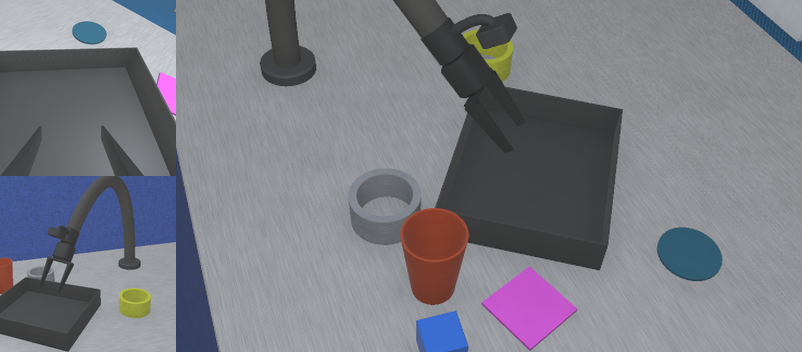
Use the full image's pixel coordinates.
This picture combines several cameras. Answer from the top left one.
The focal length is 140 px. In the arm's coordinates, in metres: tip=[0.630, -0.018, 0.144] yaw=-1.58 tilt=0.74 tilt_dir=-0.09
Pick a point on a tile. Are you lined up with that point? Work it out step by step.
Tile: pixel (175, 95)
Where the gripper would land if lowered vertically: (68, 145)
Gap right in the picture ≈ 0.209 m
Gap up in the picture ≈ 0.091 m
Picture right, in the arm's axes = (cos(yaw), sin(yaw)) = (cos(-1.58), sin(-1.58)) = (-0.009, -1.000)
Picture up, in the arm's axes = (-sin(yaw), cos(yaw)) = (1.000, -0.009)
Move = gap right · picture right + gap up · picture up = 0.209 · (-0.009, -1.000) + 0.091 · (1.000, -0.009) = (0.089, -0.210) m
New position = tip + move = (0.630, -0.018) + (0.089, -0.210) = (0.719, -0.228) m
Distance to move = √(0.089² + (-0.210)²) = 0.228 m
Lined up (within 0.02 m)? 0.228 ≥ 0.02, so no
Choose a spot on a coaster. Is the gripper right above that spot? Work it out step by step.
Coaster: pixel (89, 32)
Where the gripper would land if lowered vertically: (68, 145)
Gap right in the picture ≈ 0.052 m
Gap up in the picture ≈ 0.271 m
Picture right, in the arm's axes = (cos(yaw), sin(yaw)) = (cos(-1.58), sin(-1.58)) = (-0.009, -1.000)
Picture up, in the arm's axes = (-sin(yaw), cos(yaw)) = (1.000, -0.009)
Move = gap right · picture right + gap up · picture up = 0.052 · (-0.009, -1.000) + 0.271 · (1.000, -0.009) = (0.271, -0.054) m
New position = tip + move = (0.630, -0.018) + (0.271, -0.054) = (0.901, -0.072) m
Distance to move = √(0.271² + (-0.054)²) = 0.276 m
Lined up (within 0.02 m)? 0.276 ≥ 0.02, so no
